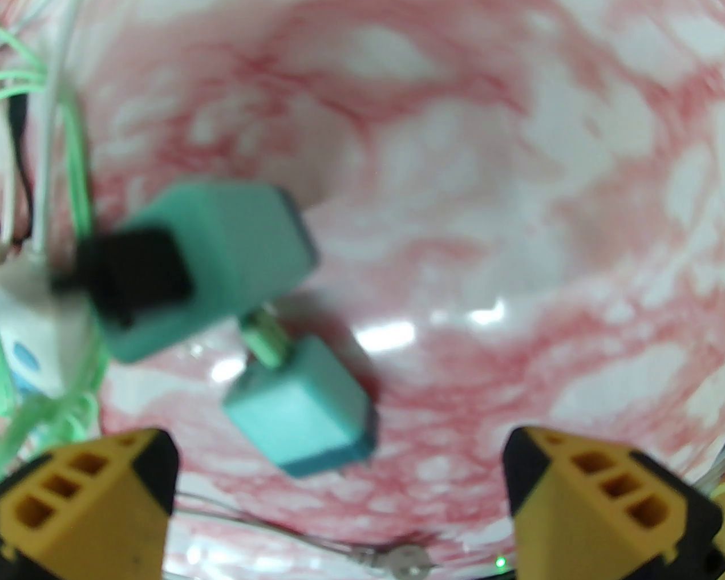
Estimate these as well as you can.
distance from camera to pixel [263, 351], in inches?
Its depth is about 4.5 in.
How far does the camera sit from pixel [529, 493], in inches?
Estimated at 3.1 in.
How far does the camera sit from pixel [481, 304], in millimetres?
I'd say 126 mm.
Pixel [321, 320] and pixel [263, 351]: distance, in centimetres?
Straight line: 2.4 cm.
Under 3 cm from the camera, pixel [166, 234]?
no
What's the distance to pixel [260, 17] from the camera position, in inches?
About 3.4 in.
